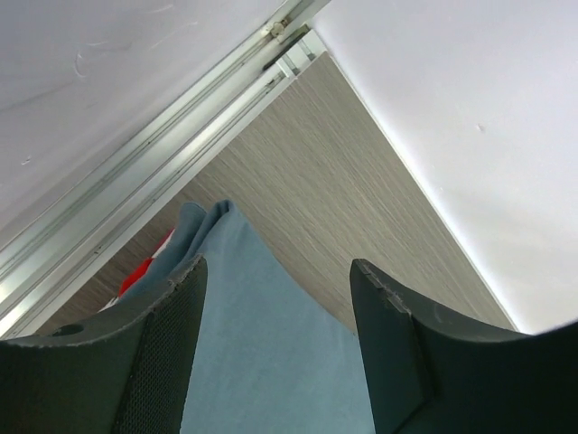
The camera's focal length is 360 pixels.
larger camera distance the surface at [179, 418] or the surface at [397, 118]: the surface at [397, 118]
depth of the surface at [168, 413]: 10 centimeters
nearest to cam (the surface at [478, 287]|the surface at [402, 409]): the surface at [402, 409]
